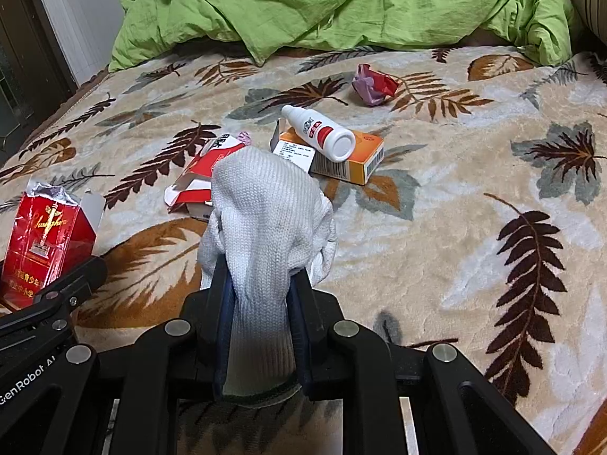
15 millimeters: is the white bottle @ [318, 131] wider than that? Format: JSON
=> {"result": true}
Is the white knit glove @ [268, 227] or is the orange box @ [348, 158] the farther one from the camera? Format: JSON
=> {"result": "orange box"}
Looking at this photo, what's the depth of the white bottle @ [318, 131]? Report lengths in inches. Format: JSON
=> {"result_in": 10.7}
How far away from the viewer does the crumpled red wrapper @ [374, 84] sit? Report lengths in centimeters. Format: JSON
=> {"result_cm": 35.3}
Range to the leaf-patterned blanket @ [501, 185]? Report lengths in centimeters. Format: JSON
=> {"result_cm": 22.7}
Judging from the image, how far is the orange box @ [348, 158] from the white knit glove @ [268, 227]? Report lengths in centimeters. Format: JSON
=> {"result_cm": 19.0}
